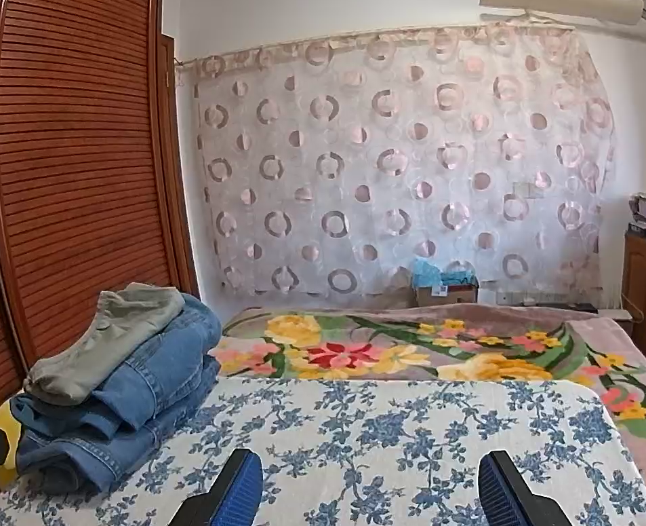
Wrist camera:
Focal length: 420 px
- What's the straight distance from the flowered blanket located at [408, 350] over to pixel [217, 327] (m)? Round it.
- 0.81 metres
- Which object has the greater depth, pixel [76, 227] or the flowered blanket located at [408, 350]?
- the flowered blanket located at [408, 350]
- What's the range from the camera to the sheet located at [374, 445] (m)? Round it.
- 0.40 metres
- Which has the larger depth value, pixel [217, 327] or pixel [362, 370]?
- pixel [362, 370]
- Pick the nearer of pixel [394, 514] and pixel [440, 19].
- pixel [394, 514]
